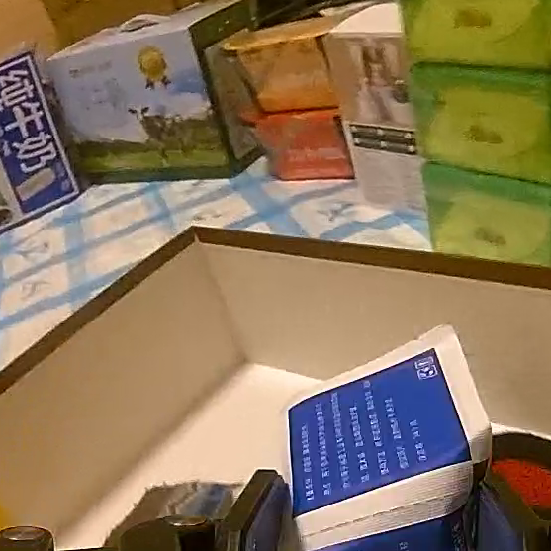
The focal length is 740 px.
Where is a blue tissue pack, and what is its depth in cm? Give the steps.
Position in the image: (381, 449)
Opposite edges: (292, 515), (473, 509)
Apparent size = √((473 - 292)² + (515 - 509)²) = 181 px
Actual size ≈ 3.1 cm
Depth = focal length · actual size / apparent size = 740 · 3.1 / 181 = 12.7 cm
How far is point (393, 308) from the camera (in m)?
0.431
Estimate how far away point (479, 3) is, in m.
0.488
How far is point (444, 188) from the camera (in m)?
0.599
